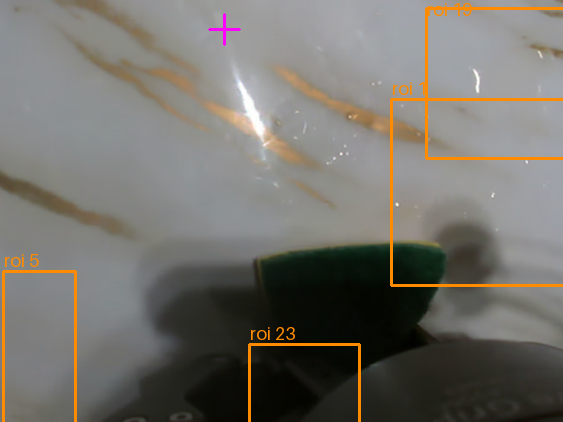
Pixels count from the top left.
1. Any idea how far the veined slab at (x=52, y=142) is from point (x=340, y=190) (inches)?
Approx. 4.4 inches.
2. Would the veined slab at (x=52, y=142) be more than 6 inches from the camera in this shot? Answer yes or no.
Yes.
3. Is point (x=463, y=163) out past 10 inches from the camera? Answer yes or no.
No.
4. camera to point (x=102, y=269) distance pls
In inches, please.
Approx. 8.0 inches.
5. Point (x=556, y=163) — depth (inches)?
Approx. 8.7 inches.
